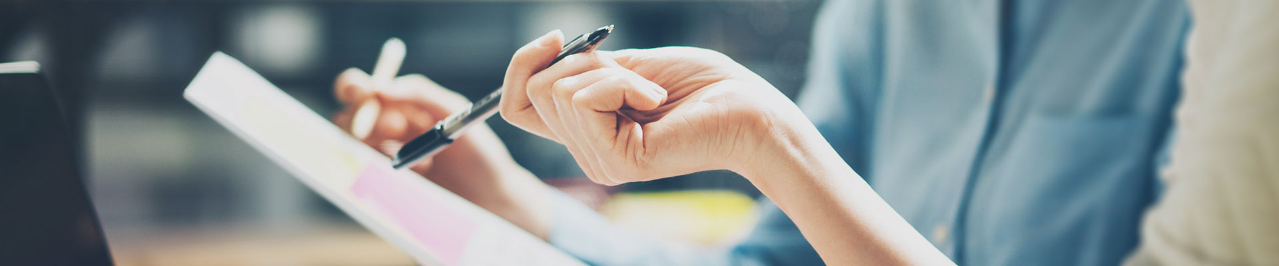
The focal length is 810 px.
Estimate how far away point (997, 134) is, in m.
0.541
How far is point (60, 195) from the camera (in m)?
0.442
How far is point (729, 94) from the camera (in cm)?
33.8
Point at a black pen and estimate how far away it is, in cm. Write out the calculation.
Pixel: (479, 110)
Edge pixels: (392, 164), (611, 26)
Apparent size = sqrt((611 - 392)**2 + (164 - 26)**2) = 259 px
Actual size ~ 13.5 cm
Distance from the camera = focal length * actual size / apparent size = 810 * 13.5 / 259 = 42.2 cm
